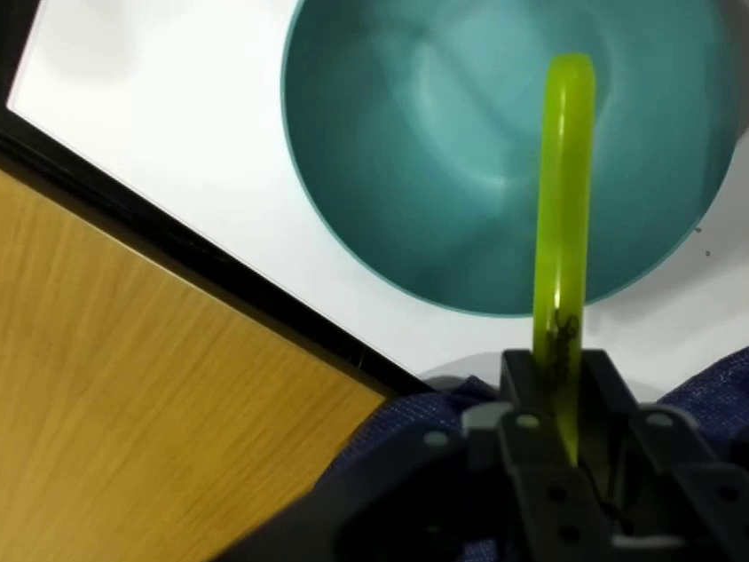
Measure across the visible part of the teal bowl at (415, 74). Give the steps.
Physical size ~ 16.7 cm
Opposite edges: (293, 157), (730, 157)
Apparent size = 730 - 293 = 437 px
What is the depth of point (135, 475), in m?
0.478
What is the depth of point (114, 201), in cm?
36.1
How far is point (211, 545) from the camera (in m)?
0.518
